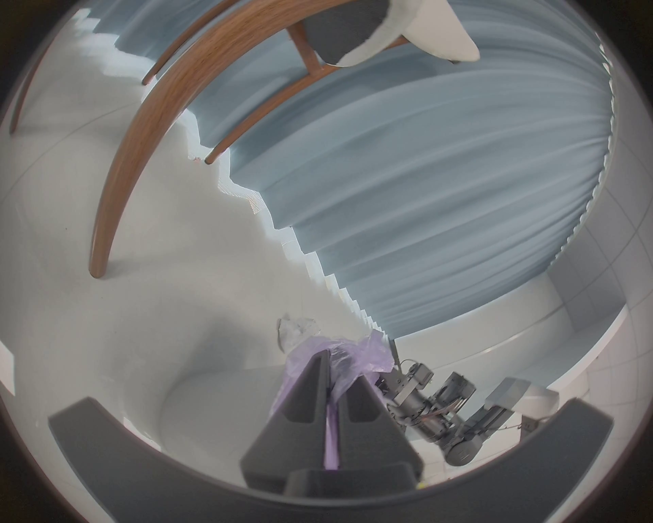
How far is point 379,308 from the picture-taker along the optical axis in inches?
57.05

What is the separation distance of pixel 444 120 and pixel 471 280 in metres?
1.386

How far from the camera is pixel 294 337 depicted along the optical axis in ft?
1.523

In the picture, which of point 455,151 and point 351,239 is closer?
point 455,151

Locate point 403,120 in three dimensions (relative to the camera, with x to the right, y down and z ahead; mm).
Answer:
(241, -447, 436)

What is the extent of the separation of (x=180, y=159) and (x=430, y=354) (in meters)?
2.958

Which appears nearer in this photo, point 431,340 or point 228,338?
point 228,338

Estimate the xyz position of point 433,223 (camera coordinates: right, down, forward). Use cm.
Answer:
(48.9, -17.8, 72.2)

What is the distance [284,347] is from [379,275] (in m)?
0.745

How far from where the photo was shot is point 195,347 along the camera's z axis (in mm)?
245

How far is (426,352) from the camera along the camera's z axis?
6.924ft

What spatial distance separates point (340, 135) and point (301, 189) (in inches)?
8.29

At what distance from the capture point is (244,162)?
0.438m

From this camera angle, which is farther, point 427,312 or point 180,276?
point 427,312

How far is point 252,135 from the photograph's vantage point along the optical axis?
0.431 metres

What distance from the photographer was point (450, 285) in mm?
1270

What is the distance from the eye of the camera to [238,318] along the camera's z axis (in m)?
0.365

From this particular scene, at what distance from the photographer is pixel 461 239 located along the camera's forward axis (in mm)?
831

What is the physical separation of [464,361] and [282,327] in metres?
2.635

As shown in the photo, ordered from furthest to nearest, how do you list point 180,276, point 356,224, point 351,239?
point 351,239 → point 356,224 → point 180,276

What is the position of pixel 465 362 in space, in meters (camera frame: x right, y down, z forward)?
(1.861, 1.345, 1.776)

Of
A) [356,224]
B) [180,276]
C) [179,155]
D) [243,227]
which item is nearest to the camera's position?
[180,276]

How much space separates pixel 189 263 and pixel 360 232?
681mm
